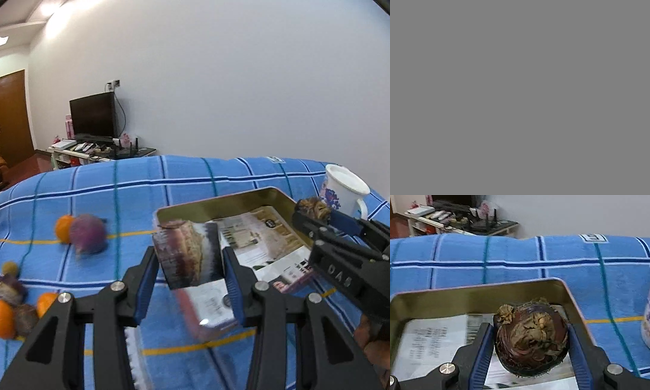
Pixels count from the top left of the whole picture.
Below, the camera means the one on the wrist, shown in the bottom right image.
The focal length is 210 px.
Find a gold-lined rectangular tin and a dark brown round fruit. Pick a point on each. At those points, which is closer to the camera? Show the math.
Gold-lined rectangular tin: pixel (472, 299), depth ≈ 23.1 cm
Dark brown round fruit: pixel (531, 341), depth ≈ 10.1 cm
Depths: 10.1 < 23.1
Closer: dark brown round fruit
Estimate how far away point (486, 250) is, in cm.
28.4
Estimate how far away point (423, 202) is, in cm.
256.5
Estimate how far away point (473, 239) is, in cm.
30.0
